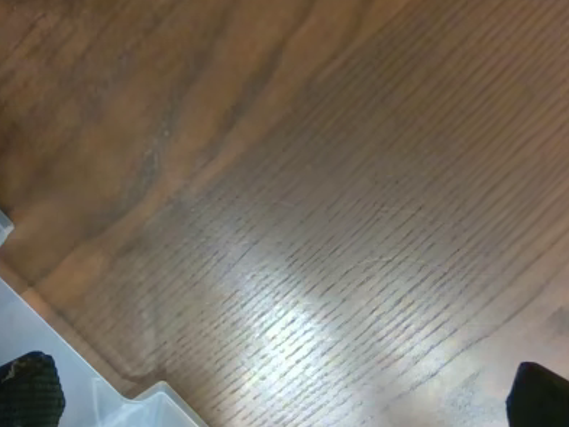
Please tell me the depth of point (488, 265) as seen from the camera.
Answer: Point (488, 265) sits about 241 millimeters away.
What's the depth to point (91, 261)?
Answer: It's 211 millimeters away.
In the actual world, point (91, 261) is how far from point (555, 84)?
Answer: Close to 227 millimeters.
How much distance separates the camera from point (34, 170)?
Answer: It's 197 millimeters away.
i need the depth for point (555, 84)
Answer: It's 218 millimeters away.
